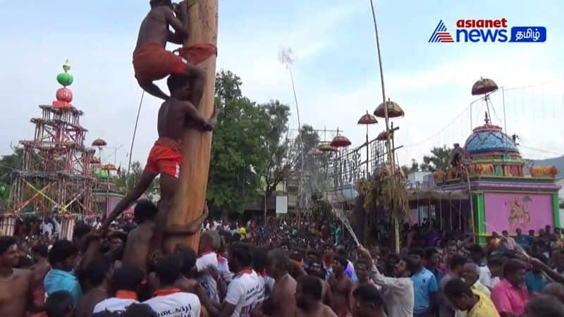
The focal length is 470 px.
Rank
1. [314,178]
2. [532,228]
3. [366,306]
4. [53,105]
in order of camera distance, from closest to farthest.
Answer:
[366,306] < [532,228] < [314,178] < [53,105]

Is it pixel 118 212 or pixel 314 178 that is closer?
pixel 118 212

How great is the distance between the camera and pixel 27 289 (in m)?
4.07

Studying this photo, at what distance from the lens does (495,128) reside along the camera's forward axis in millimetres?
19953

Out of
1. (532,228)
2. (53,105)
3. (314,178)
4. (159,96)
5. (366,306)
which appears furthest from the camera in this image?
(53,105)

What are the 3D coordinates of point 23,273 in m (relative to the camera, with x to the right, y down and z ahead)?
(-2.26, 1.01, 4.14)

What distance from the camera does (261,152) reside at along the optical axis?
108 feet

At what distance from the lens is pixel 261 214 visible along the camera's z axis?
4094 centimetres

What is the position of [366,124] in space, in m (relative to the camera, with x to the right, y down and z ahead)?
(3.85, -1.56, 21.69)

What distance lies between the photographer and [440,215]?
18.5m

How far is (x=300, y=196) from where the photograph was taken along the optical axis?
982 inches

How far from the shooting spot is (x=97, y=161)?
4191 cm

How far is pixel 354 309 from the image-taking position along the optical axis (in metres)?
3.76

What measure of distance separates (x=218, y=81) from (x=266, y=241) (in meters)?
17.6

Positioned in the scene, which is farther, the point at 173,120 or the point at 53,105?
the point at 53,105

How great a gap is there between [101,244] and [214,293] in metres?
1.20

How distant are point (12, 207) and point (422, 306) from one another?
32061 mm

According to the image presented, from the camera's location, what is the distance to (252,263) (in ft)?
15.1

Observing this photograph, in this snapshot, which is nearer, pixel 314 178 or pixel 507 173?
pixel 507 173

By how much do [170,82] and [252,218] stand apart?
36121 mm

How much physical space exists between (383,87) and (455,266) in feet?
25.7

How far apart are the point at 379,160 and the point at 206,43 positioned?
15254mm

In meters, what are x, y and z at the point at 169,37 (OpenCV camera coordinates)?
(-0.98, -1.05, 4.13)
